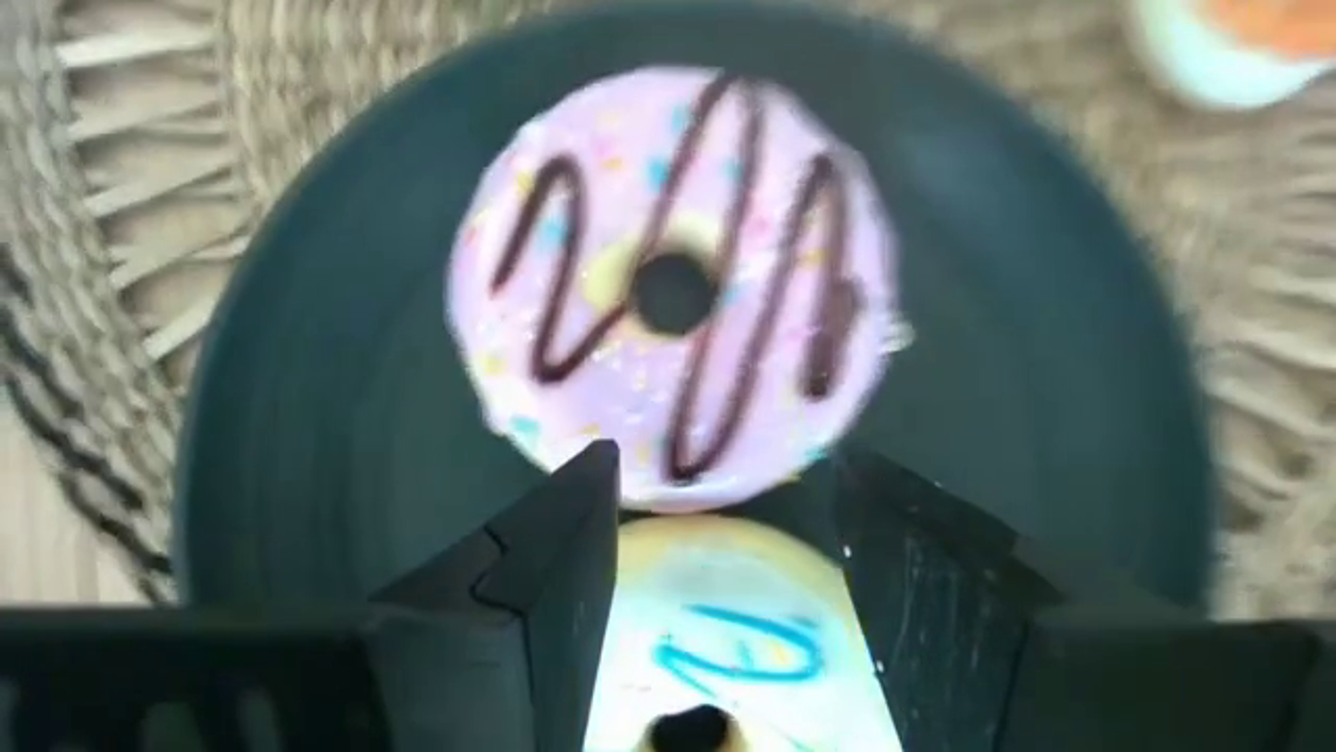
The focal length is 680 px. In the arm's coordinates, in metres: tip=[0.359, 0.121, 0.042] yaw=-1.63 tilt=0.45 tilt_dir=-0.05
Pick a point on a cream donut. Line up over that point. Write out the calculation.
Cream donut: at (714, 648)
Going straight down, the gripper lands at: (730, 482)
Error right in the picture ~ -0.002 m
Error up in the picture ~ -0.028 m
Picture right, in the arm's axes = (cos(yaw), sin(yaw)) = (cos(-1.63), sin(-1.63)) = (-0.059, -0.998)
Picture up, in the arm's axes = (-sin(yaw), cos(yaw)) = (0.998, -0.059)
Move = error right * picture right + error up * picture up = -0.002 * (-0.059, -0.998) + (-0.028) * (0.998, -0.059) = (-0.028, 0.004) m
Goal = tip + move = (0.359, 0.121) + (-0.028, 0.004) = (0.331, 0.125) m
Length of the move = sqrt((-0.028)**2 + 0.004**2) = 0.028 m
Lined up to begin with (within 0.02 m)? 0.028 >= 0.02, so no
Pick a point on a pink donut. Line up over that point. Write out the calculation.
Pink donut: at (673, 287)
Going straight down, the gripper lands at: (730, 482)
Error right in the picture ~ -0.010 m
Error up in the picture ~ 0.035 m
Picture right, in the arm's axes = (cos(yaw), sin(yaw)) = (cos(-1.63), sin(-1.63)) = (-0.059, -0.998)
Picture up, in the arm's axes = (-sin(yaw), cos(yaw)) = (0.998, -0.059)
Move = error right * picture right + error up * picture up = -0.010 * (-0.059, -0.998) + 0.035 * (0.998, -0.059) = (0.036, 0.008) m
Goal = tip + move = (0.359, 0.121) + (0.036, 0.008) = (0.395, 0.129) m
Length of the move = sqrt(0.036**2 + 0.008**2) = 0.037 m
Lined up to begin with (within 0.02 m)? 0.037 >= 0.02, so no
